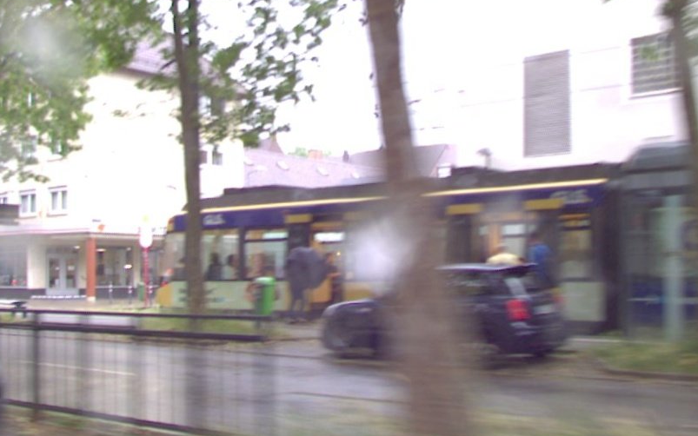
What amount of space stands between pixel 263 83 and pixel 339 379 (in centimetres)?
839

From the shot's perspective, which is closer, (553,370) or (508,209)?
(553,370)

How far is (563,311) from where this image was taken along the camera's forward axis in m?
12.4

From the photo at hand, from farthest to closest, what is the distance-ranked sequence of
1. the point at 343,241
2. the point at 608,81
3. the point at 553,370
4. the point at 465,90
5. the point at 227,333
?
the point at 465,90
the point at 608,81
the point at 343,241
the point at 227,333
the point at 553,370

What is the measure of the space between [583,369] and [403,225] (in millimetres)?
6367

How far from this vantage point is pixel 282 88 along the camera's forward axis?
56.4ft

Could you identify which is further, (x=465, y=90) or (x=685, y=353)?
(x=465, y=90)

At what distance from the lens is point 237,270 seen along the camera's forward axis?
812 inches

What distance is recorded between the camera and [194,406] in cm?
1622

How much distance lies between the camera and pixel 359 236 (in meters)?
18.2

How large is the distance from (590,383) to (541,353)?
106 centimetres

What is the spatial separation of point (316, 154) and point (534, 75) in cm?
4864

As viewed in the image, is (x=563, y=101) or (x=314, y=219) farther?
(x=563, y=101)

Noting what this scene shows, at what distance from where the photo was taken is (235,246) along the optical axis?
20412 millimetres

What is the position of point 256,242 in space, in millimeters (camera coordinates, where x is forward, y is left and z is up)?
(23463, 2503, -649)

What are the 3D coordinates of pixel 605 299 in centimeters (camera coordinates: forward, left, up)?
(1495, -437, -135)

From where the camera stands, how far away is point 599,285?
49.2ft

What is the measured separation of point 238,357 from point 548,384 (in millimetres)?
5787

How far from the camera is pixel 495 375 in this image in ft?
38.0

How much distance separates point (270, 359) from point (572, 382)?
522 centimetres

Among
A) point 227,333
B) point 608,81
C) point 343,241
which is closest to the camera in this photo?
point 227,333

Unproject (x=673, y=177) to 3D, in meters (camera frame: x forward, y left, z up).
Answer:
(12.30, -4.49, 0.54)

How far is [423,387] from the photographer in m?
10.3
